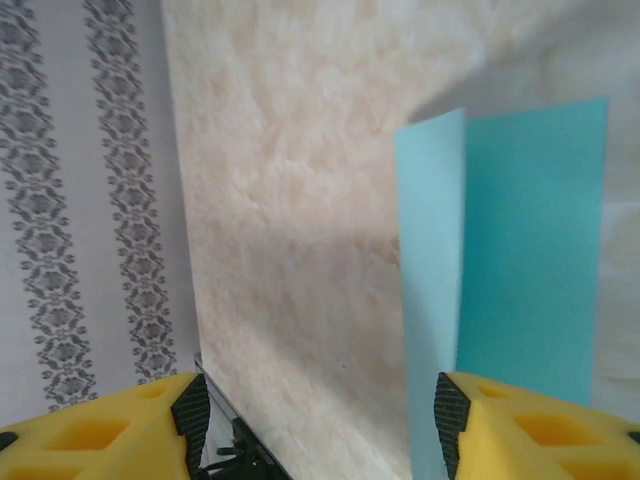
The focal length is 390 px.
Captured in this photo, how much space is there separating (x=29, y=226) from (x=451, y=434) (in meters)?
0.683

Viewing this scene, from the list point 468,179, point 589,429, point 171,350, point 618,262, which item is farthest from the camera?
point 171,350

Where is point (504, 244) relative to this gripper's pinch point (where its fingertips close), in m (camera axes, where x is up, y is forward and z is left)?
(0.035, 0.086, -0.084)

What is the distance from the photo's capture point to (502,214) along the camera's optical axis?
178 mm

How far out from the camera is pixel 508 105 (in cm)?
16.8

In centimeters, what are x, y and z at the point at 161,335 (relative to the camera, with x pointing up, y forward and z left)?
(-16.4, 70.3, 28.5)

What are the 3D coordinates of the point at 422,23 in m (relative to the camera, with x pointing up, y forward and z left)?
(0.113, 0.199, -0.052)

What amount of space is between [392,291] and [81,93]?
60.3 cm

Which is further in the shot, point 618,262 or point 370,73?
point 370,73

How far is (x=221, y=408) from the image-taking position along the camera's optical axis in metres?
0.634

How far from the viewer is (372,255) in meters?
0.259

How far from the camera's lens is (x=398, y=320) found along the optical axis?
0.247 metres

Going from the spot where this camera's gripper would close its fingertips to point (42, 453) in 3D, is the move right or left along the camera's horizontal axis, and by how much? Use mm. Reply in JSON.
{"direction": "left", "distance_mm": 43}

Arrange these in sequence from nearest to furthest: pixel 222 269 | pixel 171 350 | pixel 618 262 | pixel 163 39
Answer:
pixel 618 262
pixel 222 269
pixel 163 39
pixel 171 350

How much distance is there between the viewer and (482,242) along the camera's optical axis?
18.9 cm

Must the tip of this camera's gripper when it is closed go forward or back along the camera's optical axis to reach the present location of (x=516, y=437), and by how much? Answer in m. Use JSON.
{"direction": "back", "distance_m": 0.030}

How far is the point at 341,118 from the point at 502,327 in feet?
0.542

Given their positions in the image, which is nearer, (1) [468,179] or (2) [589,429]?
(2) [589,429]

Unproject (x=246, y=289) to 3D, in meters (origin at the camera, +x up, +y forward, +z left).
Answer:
(-0.053, 0.461, 0.086)

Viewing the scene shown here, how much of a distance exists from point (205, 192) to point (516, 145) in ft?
1.467

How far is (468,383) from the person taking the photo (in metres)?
0.082

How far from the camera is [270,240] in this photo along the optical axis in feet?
1.269

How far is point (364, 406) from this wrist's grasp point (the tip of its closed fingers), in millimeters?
219

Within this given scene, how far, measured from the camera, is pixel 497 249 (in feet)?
0.597

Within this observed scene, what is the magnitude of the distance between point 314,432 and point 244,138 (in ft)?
0.974

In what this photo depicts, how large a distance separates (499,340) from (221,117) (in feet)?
1.254

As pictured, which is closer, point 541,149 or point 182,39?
point 541,149
